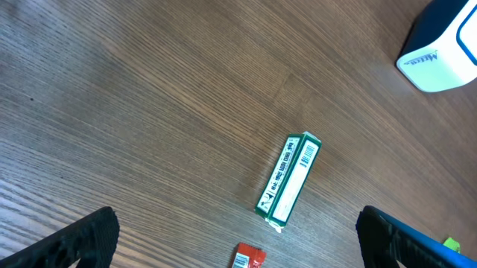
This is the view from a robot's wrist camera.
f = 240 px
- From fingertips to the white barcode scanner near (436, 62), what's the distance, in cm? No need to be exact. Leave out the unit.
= 36
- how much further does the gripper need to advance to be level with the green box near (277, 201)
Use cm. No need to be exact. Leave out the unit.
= 11
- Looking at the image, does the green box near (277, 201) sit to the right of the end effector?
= Yes
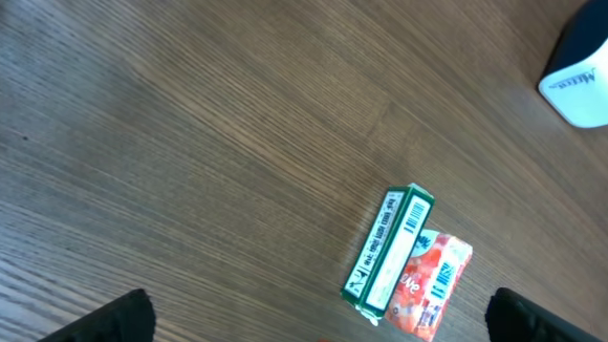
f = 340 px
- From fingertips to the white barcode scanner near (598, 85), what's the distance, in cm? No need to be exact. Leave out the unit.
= 35
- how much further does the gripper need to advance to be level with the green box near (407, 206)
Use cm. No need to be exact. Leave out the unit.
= 14
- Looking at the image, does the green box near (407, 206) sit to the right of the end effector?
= Yes
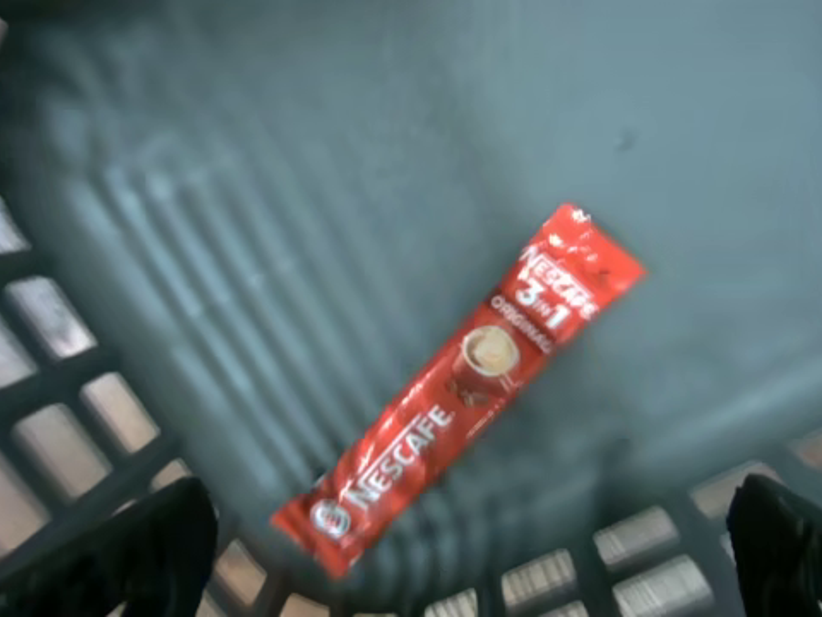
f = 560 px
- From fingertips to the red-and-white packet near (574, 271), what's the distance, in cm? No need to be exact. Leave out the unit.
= 10
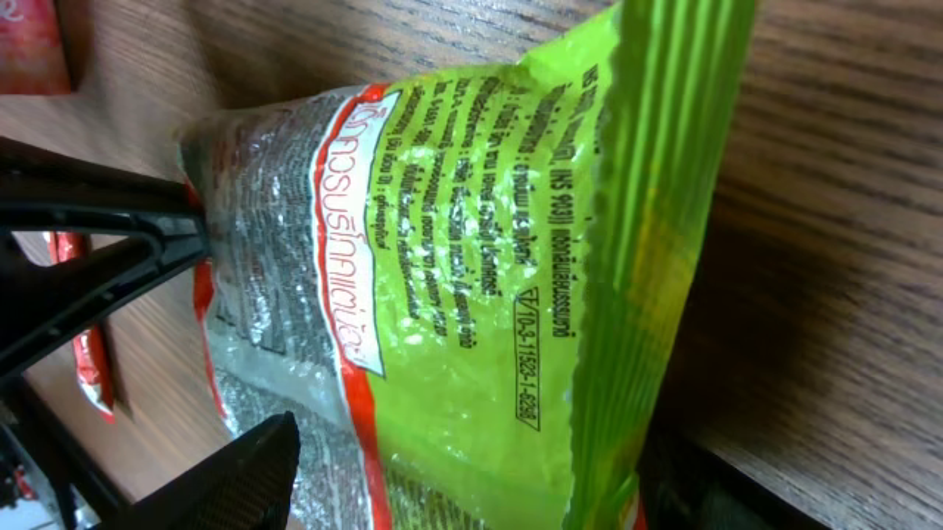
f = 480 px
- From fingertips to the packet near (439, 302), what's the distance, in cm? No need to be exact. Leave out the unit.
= 4
